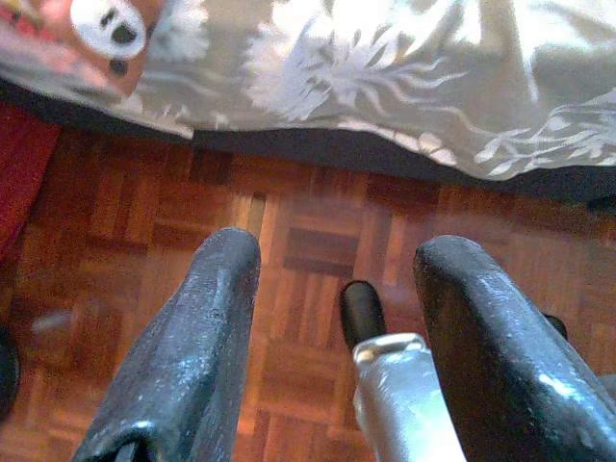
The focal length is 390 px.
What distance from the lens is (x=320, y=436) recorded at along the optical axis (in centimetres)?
68.9

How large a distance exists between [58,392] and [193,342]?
2.812 ft

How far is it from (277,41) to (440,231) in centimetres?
48.3

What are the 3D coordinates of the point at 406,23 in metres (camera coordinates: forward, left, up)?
(0.296, -0.075, 0.155)

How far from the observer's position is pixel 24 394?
737mm

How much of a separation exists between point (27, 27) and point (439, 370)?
1.290ft

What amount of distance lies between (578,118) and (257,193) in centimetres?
50.7

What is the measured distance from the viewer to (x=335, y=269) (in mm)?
711

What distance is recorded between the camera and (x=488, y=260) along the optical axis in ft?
0.27

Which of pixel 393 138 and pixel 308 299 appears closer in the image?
pixel 393 138

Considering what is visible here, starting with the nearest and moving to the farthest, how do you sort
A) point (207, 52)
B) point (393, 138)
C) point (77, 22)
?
point (77, 22) < point (207, 52) < point (393, 138)

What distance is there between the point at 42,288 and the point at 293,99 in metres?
0.66

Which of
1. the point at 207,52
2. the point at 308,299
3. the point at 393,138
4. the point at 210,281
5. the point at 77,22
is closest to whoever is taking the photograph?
the point at 210,281

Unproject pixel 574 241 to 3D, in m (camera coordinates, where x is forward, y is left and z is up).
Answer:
(0.675, -0.464, -0.023)

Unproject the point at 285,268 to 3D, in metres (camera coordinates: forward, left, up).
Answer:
(0.719, 0.041, -0.073)

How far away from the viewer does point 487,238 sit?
0.69 metres

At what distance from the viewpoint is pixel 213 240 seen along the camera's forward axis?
0.305ft

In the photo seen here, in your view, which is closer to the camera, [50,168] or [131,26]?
[131,26]

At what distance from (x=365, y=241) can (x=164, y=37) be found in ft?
1.56

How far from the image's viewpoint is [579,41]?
0.29 meters

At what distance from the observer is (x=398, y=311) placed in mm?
694

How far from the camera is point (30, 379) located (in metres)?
0.74

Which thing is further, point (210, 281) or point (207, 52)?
point (207, 52)
